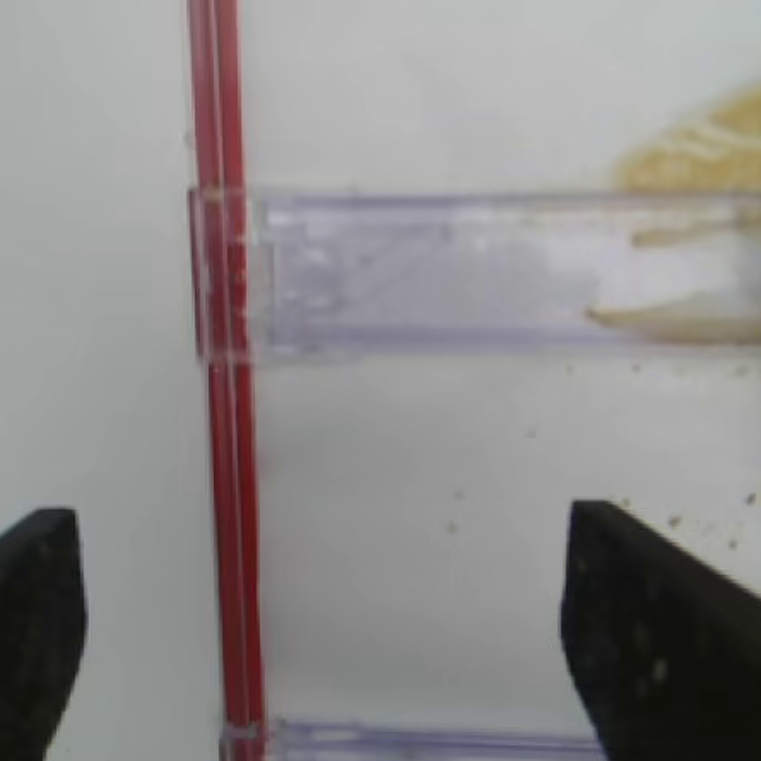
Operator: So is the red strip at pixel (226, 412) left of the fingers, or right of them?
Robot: Left.
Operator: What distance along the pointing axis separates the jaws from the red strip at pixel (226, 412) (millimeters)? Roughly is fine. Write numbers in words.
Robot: Eighty-four millimetres.
